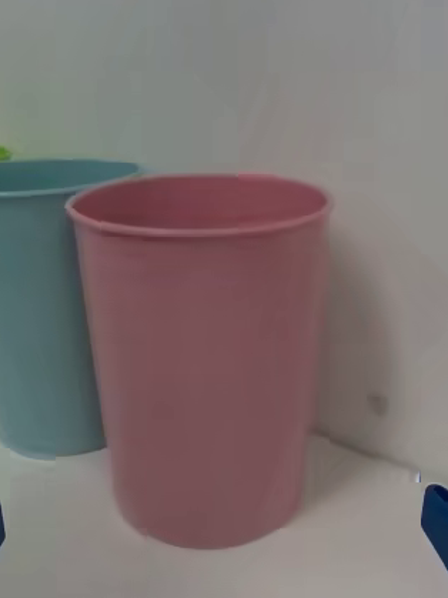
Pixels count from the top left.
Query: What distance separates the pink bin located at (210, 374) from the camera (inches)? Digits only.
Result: 12.5
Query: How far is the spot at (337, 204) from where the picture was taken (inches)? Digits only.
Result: 16.7
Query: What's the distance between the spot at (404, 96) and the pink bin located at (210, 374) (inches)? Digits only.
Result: 8.7
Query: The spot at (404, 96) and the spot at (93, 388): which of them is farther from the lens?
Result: spot at (93, 388)
